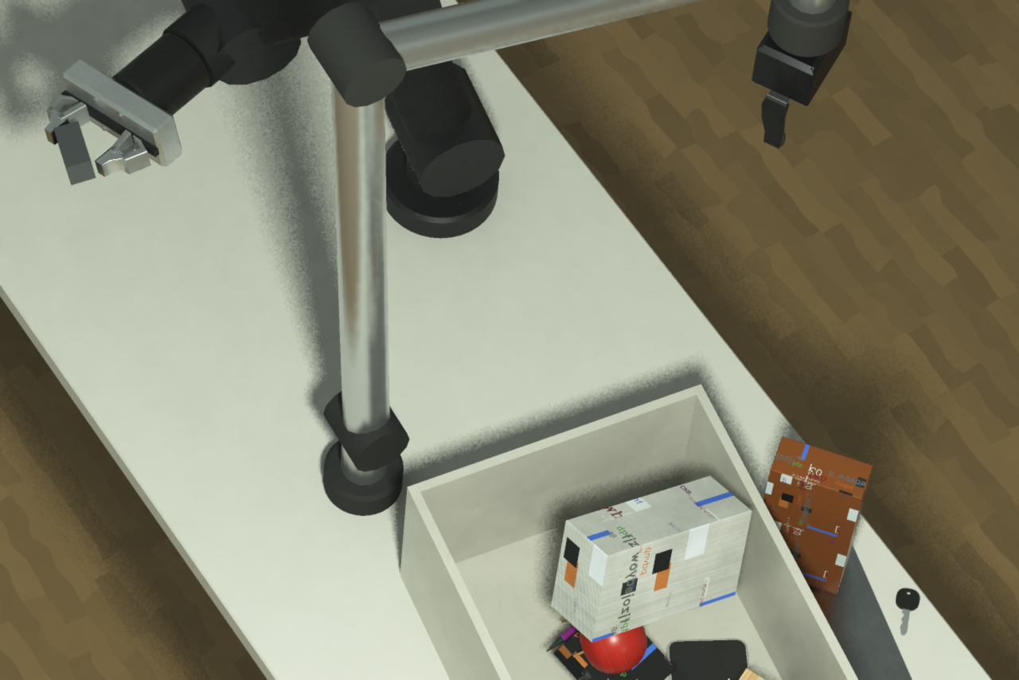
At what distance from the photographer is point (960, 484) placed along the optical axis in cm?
498.4

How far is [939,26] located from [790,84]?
151.1cm

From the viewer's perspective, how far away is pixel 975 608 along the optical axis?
4.898 metres

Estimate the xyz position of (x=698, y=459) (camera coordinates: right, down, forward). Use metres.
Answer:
(0.180, 0.113, 4.050)

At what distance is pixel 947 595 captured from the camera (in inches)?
193.11

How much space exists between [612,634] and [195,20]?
0.714 meters

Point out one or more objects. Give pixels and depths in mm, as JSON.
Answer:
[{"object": "box", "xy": [650, 558], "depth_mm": 3822}]

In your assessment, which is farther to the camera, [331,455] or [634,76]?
[634,76]

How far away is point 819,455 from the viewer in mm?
3944

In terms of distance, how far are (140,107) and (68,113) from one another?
0.246 ft

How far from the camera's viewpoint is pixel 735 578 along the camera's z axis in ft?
12.841

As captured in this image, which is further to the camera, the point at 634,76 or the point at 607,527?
the point at 634,76

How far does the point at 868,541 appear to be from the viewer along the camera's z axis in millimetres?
4116

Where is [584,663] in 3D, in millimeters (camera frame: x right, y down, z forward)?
(69, 298, 3916)

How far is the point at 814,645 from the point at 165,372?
0.715m

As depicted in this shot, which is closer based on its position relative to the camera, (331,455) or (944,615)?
(331,455)

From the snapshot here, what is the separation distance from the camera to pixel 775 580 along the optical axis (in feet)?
12.950

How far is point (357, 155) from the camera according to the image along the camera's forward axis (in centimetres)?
357.7
